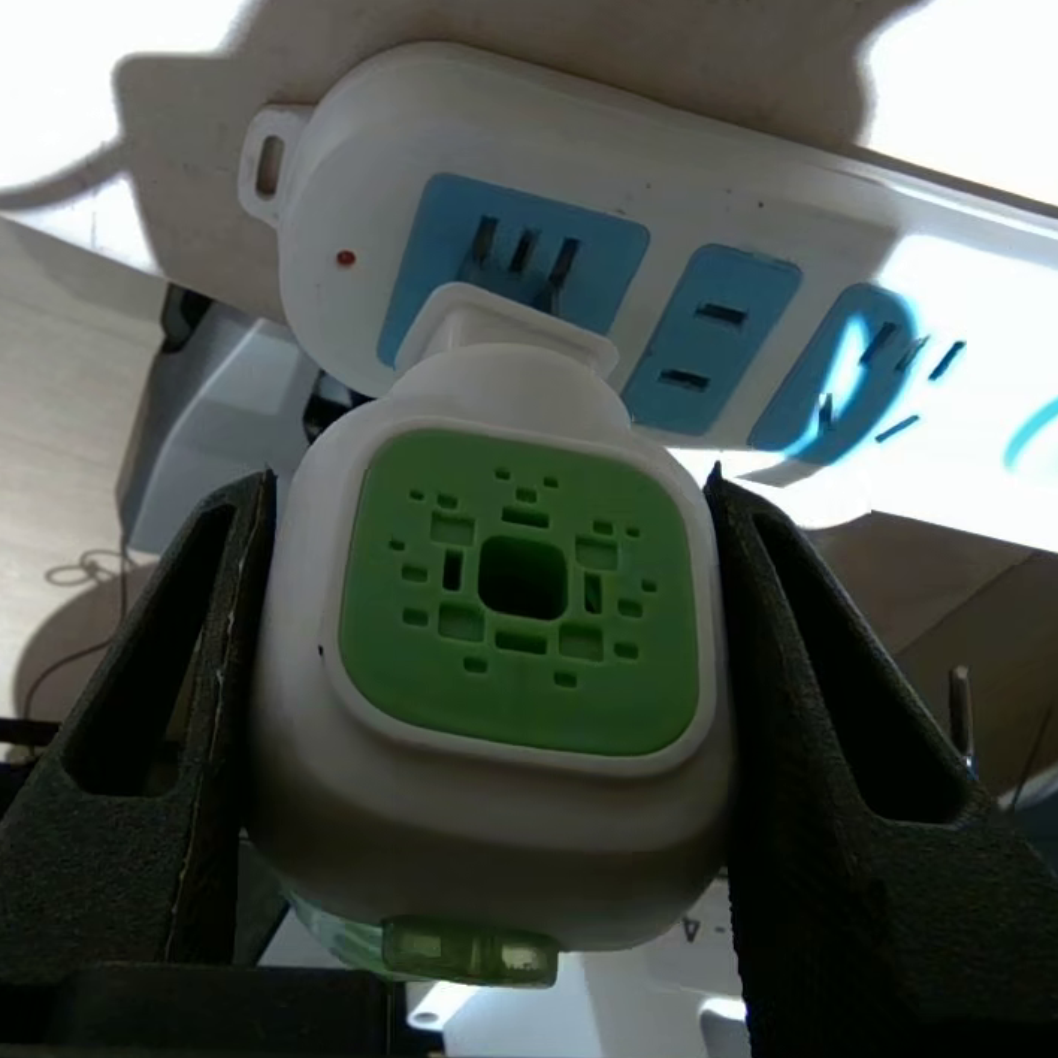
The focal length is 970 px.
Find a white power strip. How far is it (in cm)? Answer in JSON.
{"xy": [1007, 377], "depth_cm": 17.6}
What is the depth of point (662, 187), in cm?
16.0
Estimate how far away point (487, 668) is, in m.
0.09
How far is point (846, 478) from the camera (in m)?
0.19
